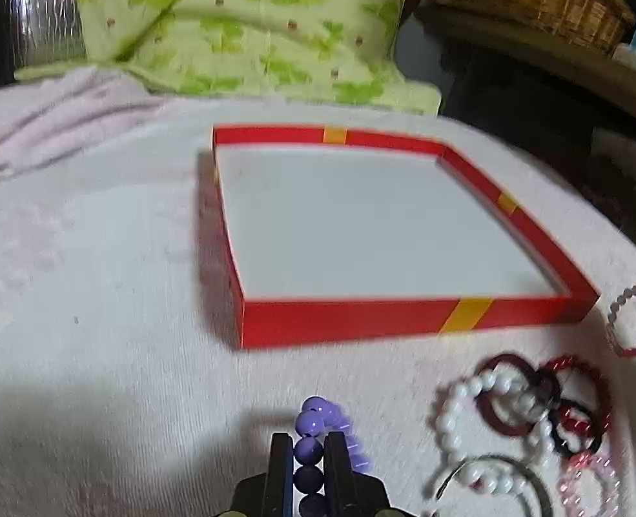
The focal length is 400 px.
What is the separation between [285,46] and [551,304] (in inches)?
28.56

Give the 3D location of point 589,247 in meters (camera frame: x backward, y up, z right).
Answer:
(-0.394, 0.031, 0.322)

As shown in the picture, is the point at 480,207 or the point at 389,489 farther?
the point at 480,207

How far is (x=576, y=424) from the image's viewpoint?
0.177 meters

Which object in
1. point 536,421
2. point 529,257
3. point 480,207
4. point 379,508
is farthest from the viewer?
point 480,207

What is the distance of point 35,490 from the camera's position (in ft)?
0.374

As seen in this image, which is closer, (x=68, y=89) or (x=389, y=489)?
(x=389, y=489)

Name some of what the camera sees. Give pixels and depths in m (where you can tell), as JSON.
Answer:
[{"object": "purple bead bracelet", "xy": [318, 414]}, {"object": "red box", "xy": [405, 315], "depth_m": 0.205}]

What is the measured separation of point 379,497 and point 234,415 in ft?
0.335

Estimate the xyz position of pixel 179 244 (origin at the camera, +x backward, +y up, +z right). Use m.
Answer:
(-0.262, 0.012, -0.094)

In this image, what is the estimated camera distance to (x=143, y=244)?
0.257 metres

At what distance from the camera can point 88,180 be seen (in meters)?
0.332

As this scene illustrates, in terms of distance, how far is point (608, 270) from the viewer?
1.183ft

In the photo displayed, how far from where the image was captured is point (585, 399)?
0.199 metres

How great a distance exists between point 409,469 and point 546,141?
99.1 cm

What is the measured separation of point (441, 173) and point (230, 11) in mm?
592

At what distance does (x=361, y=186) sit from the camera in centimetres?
35.2

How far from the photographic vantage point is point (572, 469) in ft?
0.521
